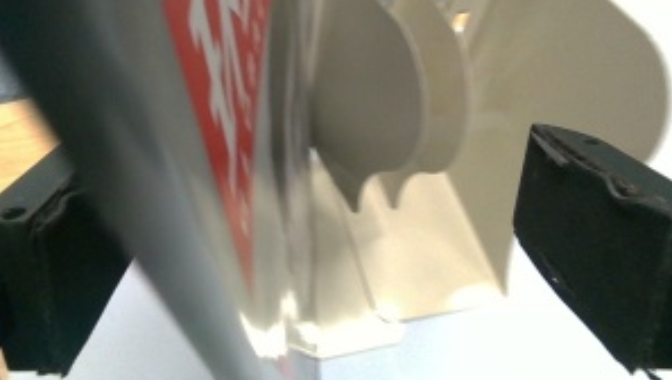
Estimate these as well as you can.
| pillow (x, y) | not in the image |
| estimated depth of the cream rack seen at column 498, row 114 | 29.6 centimetres |
